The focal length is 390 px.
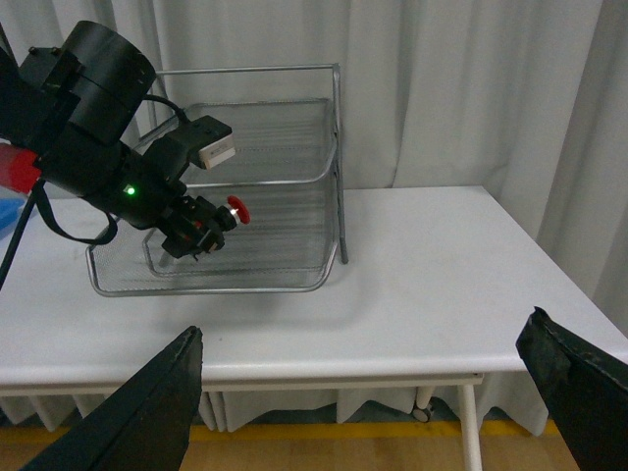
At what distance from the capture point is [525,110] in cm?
69.9

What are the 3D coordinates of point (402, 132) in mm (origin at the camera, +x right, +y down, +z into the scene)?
(168, -205, 745)

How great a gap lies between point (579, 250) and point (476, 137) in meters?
0.320

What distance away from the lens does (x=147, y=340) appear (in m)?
0.462

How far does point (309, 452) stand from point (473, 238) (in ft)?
2.447

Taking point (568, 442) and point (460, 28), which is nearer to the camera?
point (568, 442)

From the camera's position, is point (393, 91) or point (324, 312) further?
point (393, 91)

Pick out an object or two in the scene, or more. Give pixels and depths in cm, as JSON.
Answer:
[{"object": "rack", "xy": [336, 146], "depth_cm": 49.2}, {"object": "button", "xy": [236, 209], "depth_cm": 41.5}]

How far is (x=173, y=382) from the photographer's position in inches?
3.22

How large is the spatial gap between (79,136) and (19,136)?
35 mm

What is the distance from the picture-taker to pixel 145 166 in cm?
32.7

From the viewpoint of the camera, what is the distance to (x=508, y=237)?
641 mm

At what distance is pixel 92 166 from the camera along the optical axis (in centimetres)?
28.8

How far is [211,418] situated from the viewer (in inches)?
41.94

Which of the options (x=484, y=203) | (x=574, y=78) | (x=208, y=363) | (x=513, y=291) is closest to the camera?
(x=208, y=363)

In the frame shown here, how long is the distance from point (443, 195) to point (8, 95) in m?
0.697

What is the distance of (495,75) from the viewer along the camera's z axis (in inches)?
27.08

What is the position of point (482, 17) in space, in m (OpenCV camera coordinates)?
(0.275, -0.366, 0.634)
